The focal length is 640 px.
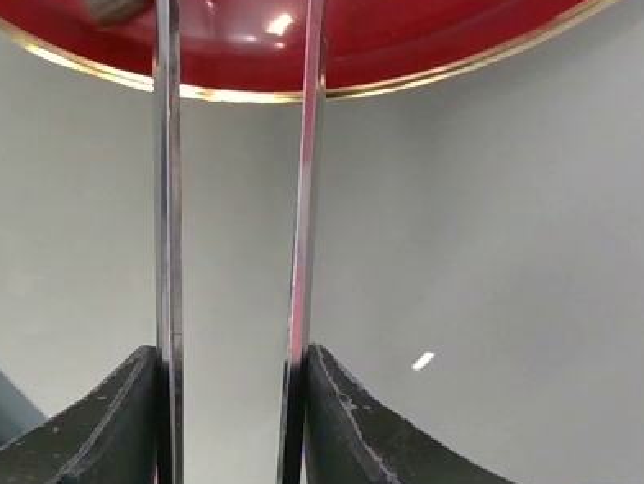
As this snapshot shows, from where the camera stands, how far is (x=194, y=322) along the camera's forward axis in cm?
21.2

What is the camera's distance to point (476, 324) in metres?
0.215

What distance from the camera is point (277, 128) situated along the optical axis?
19.8 cm

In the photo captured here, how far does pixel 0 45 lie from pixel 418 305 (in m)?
0.155

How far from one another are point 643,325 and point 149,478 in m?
0.170

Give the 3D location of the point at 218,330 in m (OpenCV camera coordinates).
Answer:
(-0.035, 0.030, 0.213)

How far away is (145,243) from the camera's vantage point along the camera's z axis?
20.5 centimetres

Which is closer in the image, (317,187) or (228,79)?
(228,79)

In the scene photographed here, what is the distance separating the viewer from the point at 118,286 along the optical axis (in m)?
0.208

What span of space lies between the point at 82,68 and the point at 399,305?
120 mm

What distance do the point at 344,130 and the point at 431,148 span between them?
0.088ft

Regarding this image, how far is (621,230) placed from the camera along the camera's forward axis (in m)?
0.210

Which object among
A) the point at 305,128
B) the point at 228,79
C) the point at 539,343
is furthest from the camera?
the point at 539,343

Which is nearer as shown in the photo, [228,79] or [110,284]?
[228,79]

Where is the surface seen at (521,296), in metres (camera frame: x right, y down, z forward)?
(0.064, 0.018, 0.214)

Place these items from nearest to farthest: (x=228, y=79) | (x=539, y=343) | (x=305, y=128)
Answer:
(x=228, y=79)
(x=305, y=128)
(x=539, y=343)

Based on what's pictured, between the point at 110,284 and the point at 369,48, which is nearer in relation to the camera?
the point at 369,48

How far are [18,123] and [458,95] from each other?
0.135m

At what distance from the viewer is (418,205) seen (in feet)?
0.674

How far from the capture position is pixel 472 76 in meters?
0.197

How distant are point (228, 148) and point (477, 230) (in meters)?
0.082

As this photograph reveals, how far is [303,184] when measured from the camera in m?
0.201

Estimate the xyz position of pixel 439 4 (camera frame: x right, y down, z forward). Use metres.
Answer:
(0.032, -0.066, 0.187)
